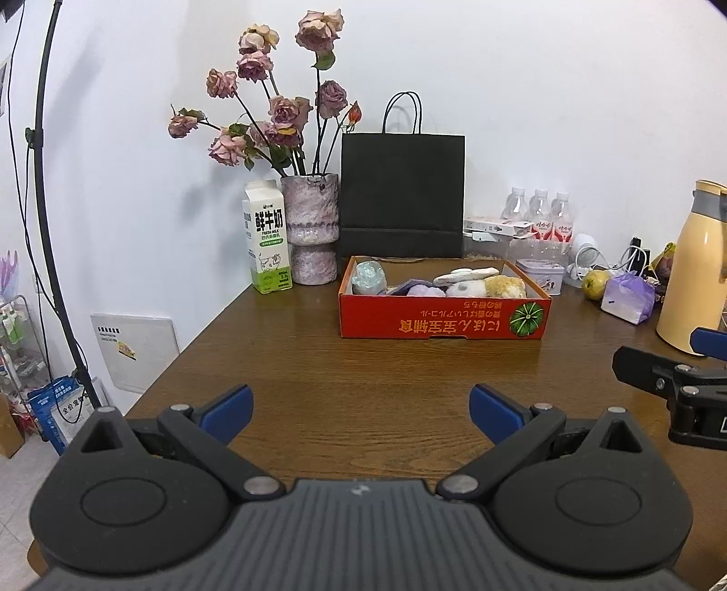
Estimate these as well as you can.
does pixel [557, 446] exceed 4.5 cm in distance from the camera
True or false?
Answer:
True
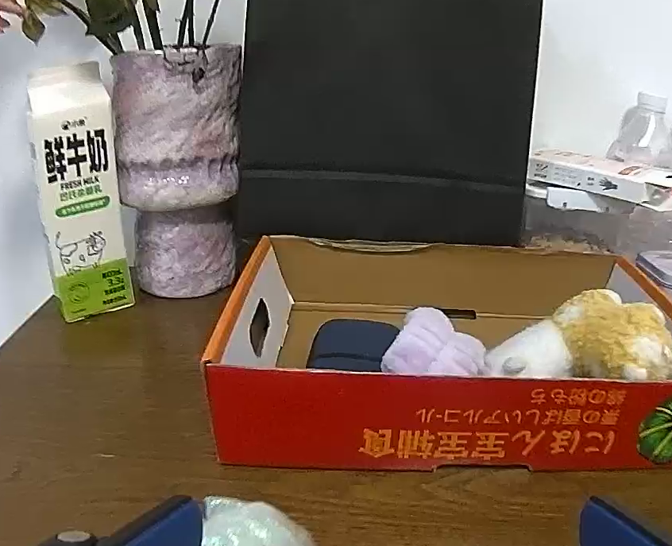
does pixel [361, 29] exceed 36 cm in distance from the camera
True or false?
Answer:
True
